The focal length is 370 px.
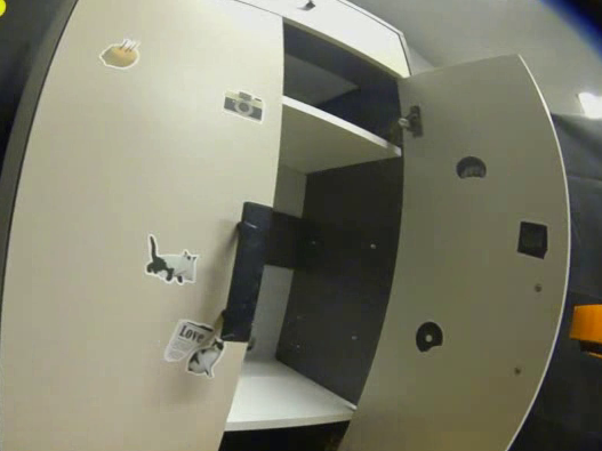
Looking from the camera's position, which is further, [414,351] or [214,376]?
[414,351]

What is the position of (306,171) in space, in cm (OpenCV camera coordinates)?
(1.8, -12.5, 76.2)

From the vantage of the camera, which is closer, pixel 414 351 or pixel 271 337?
pixel 414 351

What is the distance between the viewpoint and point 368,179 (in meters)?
0.64

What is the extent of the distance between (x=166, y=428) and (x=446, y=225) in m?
0.45

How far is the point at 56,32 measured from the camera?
27.0 cm

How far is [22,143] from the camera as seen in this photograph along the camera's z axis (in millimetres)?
245

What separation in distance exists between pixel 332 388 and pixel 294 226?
0.37 metres

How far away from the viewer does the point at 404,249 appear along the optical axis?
528mm

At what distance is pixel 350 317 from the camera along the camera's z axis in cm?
60.6

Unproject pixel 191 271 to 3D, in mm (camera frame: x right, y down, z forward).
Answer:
(-105, 50, 336)

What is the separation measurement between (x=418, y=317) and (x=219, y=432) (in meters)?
0.31

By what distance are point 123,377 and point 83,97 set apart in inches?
12.36

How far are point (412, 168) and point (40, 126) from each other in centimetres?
48.6

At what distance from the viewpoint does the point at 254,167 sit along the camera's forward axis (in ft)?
1.27

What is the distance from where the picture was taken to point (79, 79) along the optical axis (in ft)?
0.92

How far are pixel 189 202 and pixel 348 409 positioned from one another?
43.0 cm

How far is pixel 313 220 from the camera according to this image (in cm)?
74.4

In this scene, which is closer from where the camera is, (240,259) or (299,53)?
(240,259)

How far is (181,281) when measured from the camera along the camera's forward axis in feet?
1.08

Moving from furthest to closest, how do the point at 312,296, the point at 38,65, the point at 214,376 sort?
the point at 312,296 → the point at 214,376 → the point at 38,65

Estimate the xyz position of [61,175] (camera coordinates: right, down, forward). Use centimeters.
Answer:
(-19.9, -5.9, 26.6)

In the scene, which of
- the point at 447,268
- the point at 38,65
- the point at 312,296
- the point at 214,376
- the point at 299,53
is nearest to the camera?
the point at 38,65
